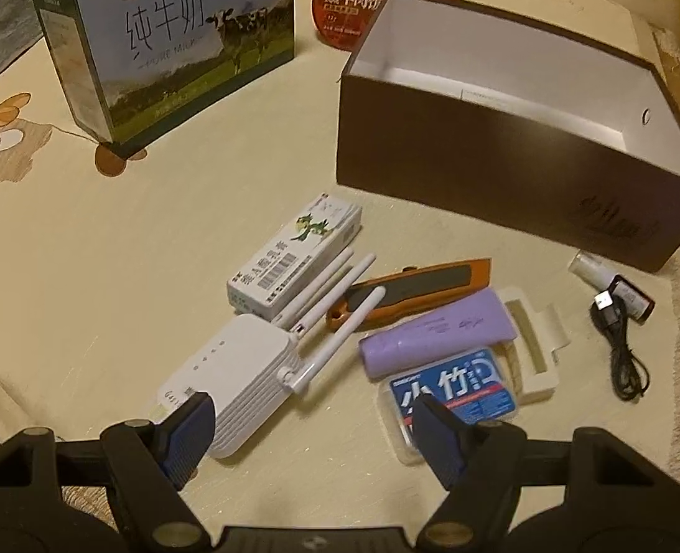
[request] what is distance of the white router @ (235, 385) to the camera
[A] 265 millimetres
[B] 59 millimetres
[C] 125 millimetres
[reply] A
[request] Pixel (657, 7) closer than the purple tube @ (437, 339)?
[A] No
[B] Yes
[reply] A
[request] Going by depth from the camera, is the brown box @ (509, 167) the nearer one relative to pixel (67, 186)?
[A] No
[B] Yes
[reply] B
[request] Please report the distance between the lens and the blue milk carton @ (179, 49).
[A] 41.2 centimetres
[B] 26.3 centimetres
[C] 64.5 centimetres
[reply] A
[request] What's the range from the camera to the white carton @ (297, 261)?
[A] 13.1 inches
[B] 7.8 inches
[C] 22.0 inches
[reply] A
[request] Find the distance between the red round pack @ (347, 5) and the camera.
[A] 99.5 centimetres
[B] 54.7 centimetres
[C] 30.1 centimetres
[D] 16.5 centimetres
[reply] B
